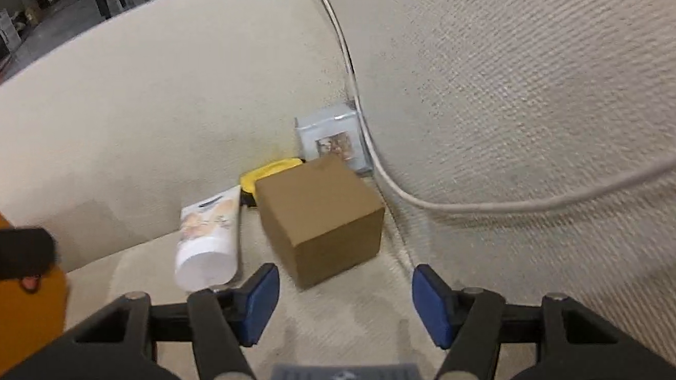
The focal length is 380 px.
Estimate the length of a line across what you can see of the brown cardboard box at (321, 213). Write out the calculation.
Real size ≈ 7.0 cm
Edge pixels: (300, 166), (347, 269)
Size in the image = √((347 − 300)² + (269 − 166)²) = 113 px
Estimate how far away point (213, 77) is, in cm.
29.3
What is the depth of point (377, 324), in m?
0.210
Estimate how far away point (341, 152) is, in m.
0.252
